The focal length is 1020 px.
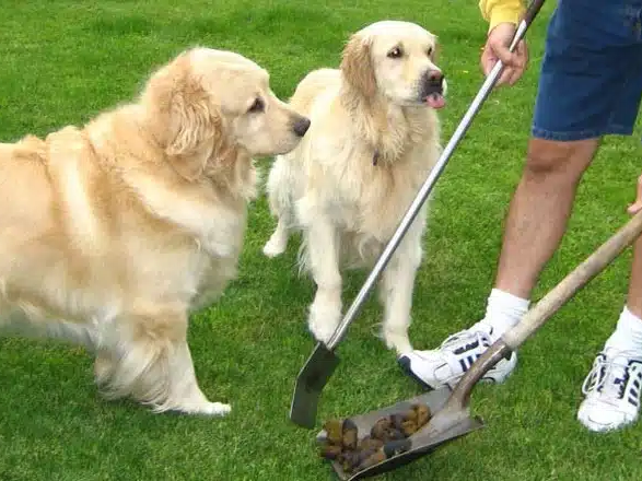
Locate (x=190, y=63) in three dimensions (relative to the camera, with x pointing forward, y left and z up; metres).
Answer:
(3.30, 0.42, 0.57)

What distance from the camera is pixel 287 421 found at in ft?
11.6

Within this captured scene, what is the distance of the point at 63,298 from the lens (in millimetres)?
3288

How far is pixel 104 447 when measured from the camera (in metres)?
3.33

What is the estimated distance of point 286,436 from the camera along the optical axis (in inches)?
136

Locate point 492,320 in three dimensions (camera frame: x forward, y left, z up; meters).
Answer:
(4.02, -0.67, -0.32)

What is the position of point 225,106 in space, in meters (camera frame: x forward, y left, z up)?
(3.29, 0.31, 0.43)

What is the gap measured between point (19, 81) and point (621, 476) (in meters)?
5.55

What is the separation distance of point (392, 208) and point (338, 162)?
0.30 m

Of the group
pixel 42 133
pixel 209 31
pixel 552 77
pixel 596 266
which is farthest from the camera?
pixel 209 31

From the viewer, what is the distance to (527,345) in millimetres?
4213

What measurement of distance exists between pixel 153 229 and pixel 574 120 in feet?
5.26

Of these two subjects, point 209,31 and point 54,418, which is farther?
point 209,31

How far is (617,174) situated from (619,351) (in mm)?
2789

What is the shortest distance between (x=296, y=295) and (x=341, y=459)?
158cm

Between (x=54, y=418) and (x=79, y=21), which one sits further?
(x=79, y=21)

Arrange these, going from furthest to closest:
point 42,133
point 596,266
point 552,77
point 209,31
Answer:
point 209,31, point 42,133, point 552,77, point 596,266

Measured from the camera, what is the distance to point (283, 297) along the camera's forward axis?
15.3 ft

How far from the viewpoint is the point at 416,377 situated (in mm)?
3893

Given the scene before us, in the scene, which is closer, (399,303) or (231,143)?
(231,143)

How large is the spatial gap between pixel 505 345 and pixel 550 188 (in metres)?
1.04

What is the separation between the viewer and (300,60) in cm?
845

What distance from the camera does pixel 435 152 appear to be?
14.3 ft
